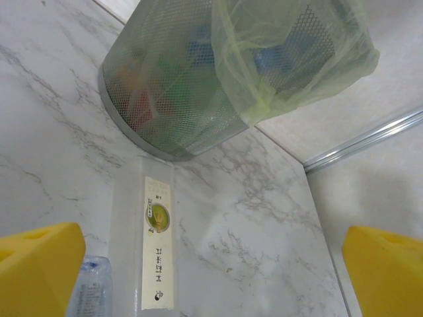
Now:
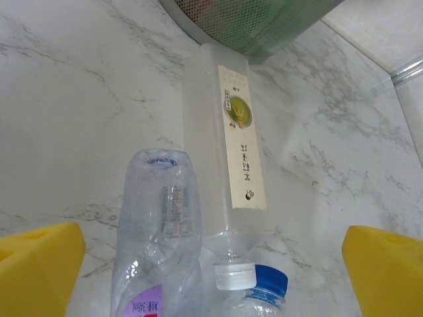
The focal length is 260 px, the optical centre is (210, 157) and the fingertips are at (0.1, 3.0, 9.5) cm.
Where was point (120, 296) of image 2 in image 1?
out of view
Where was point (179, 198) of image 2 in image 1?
[96, 296]
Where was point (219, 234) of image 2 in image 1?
out of view
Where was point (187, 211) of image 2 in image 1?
[101, 310]
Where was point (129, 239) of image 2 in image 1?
out of view
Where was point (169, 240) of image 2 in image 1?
out of view
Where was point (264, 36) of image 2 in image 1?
[191, 145]
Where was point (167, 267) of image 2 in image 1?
out of view
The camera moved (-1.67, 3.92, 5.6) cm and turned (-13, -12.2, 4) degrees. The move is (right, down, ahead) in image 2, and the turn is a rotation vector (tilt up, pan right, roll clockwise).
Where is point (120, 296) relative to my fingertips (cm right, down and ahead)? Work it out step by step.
Match in image 1: out of view, so can't triangulate
Depth ≈ 14.8 cm
Right of the camera ≈ -5.2 cm
Down from the camera ≈ 8.1 cm
From the fingertips = (right, down, depth) − fingertips = (-5.2, 8.1, 14.8) − (0.1, 3.0, 9.5) = (-5.3, 5.1, 5.3) cm
Is that point where the fingertips would close? no
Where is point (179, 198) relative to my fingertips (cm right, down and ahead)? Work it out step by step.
Match in image 1: (96, 296)
Lens distortion: too large to triangulate
Depth ≈ 18.4 cm
Right of the camera = (x − centre x) × depth / focal length = (179 − 210) × 18.4 / 260 = -2.2 cm
Down from the camera = (y − centre y) × depth / focal length = (198 − 157) × 18.4 / 260 = 2.9 cm
From the fingertips = (right, down, depth) − fingertips = (-2.2, 2.9, 18.4) − (0.1, 3.0, 9.5) = (-2.3, -0.1, 8.9) cm
Is that point where the fingertips would close? no
